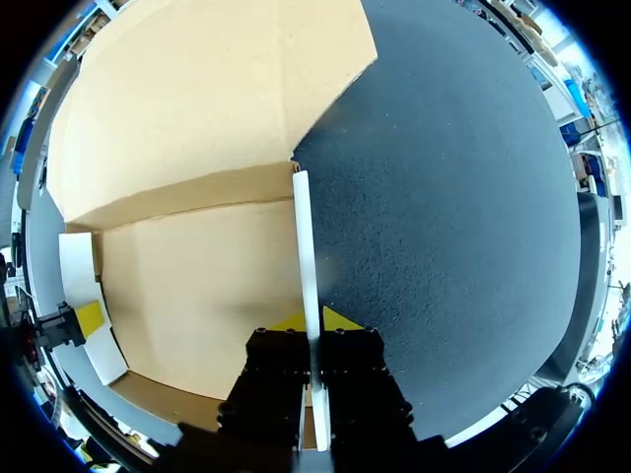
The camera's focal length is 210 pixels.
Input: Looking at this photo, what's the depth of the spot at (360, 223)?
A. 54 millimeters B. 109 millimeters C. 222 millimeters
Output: B
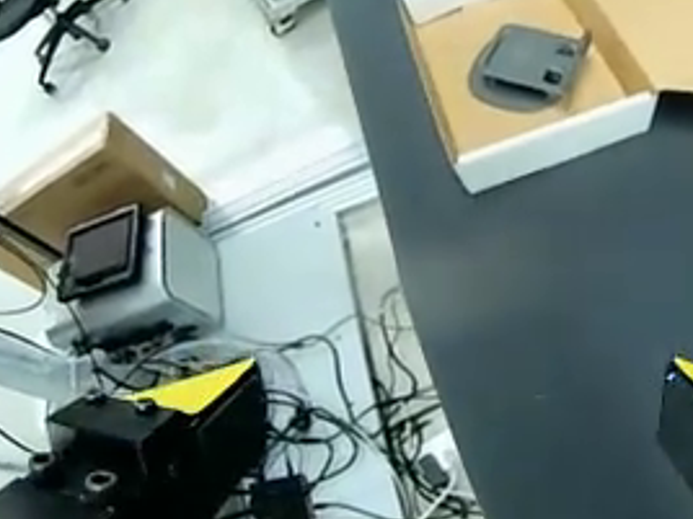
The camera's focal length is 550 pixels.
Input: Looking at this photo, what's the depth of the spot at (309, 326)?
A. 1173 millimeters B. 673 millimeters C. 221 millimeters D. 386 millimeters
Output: A
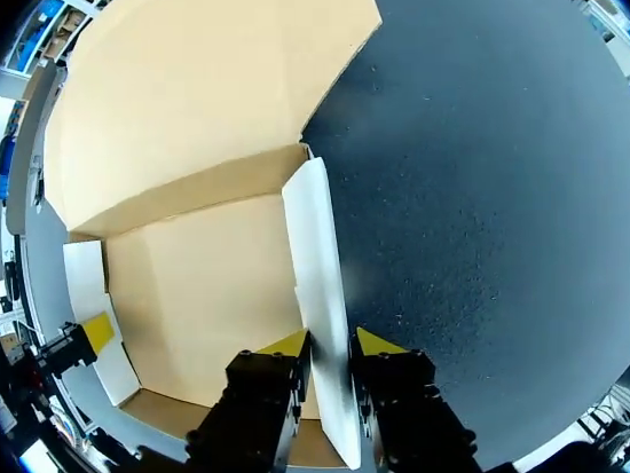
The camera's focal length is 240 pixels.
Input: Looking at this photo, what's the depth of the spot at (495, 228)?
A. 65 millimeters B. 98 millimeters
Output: B
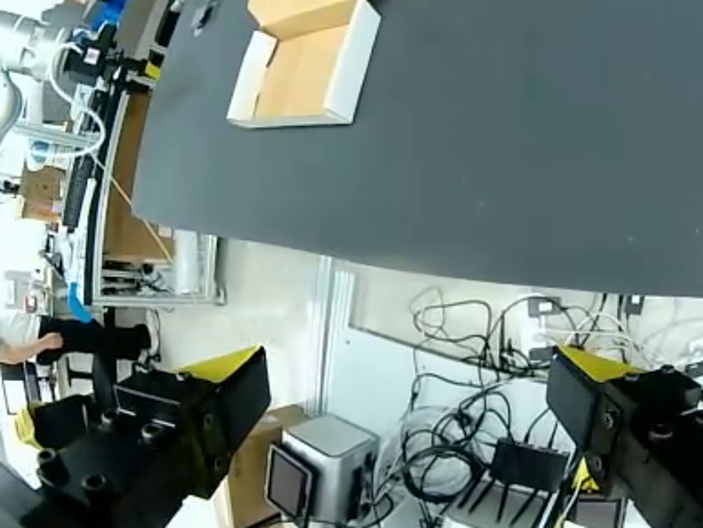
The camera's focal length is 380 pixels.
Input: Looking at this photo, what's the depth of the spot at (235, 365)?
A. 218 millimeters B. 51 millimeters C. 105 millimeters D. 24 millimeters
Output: C
